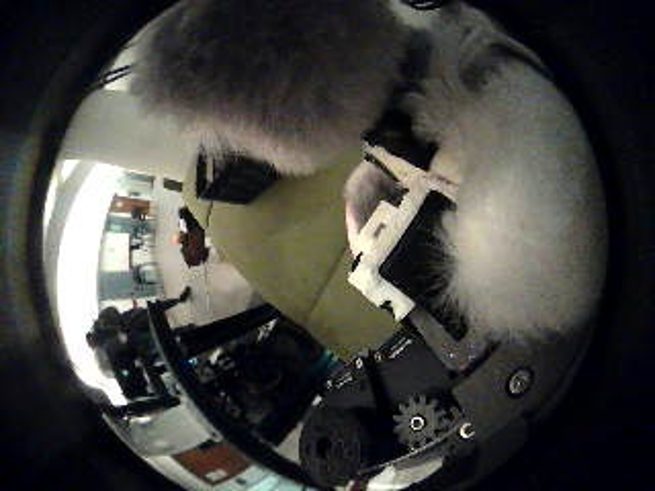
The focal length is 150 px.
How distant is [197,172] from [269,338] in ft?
2.06

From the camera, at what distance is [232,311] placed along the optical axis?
1150 millimetres

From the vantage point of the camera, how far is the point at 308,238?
1.130 feet

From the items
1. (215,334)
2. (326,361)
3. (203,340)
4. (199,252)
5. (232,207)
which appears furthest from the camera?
(199,252)

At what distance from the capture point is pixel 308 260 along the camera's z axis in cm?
34.4

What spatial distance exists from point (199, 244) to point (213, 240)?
71.5 centimetres

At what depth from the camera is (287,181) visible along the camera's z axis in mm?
369

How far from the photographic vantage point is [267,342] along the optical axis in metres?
0.53

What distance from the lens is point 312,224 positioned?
1.119 feet

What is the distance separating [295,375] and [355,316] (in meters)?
0.44

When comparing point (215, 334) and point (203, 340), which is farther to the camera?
point (215, 334)

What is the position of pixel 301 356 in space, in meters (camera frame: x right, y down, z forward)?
(-0.084, 0.411, 0.469)

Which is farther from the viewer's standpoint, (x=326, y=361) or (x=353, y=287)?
(x=326, y=361)

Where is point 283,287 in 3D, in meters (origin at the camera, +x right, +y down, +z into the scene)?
(-0.106, 0.114, 0.373)

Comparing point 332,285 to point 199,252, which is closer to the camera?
point 332,285

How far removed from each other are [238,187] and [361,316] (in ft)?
1.32

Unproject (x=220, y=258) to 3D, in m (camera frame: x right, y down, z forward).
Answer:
(-0.968, 0.153, 1.243)

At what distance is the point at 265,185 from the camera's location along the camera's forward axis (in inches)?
14.59

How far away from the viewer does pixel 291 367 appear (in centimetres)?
48.2

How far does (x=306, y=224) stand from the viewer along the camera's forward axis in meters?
0.35

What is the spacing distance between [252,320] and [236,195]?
347mm

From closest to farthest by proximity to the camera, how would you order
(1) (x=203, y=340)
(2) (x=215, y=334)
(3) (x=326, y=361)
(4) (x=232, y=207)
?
(1) (x=203, y=340) → (2) (x=215, y=334) → (3) (x=326, y=361) → (4) (x=232, y=207)

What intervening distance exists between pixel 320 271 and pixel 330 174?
0.21 meters
